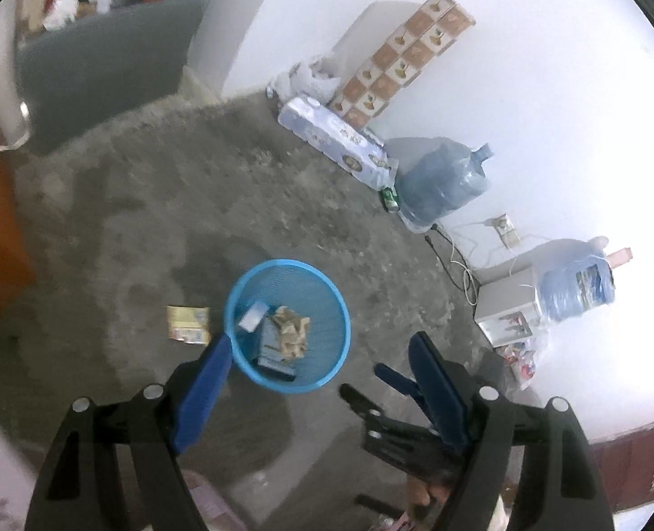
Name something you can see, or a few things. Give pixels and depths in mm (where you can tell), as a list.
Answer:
- blue carton (271,347)
- crumpled beige paper (290,331): 562 mm
- small pale box (254,315): 538 mm

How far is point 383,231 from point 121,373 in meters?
0.977

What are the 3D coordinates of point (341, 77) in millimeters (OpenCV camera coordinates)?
(72, -854, 1045)

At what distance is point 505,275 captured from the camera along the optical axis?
50.19 inches

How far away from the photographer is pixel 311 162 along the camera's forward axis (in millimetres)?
978

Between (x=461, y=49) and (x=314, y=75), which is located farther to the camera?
(x=314, y=75)

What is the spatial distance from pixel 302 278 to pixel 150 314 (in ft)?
1.165

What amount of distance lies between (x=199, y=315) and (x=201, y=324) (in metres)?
0.023

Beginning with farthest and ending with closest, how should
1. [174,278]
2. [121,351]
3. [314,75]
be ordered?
[314,75] → [174,278] → [121,351]

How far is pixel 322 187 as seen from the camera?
3.155ft

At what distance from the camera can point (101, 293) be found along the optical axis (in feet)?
1.518

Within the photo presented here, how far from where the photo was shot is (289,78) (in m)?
1.001

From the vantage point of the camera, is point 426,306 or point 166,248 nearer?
point 166,248

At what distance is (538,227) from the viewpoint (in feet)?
3.328

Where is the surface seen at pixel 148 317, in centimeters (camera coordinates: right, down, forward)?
(-39.4, 11.6, 51.3)

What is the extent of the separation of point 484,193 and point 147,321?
134.4 cm

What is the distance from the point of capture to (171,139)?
0.685 metres

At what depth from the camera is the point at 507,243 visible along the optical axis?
1170 millimetres
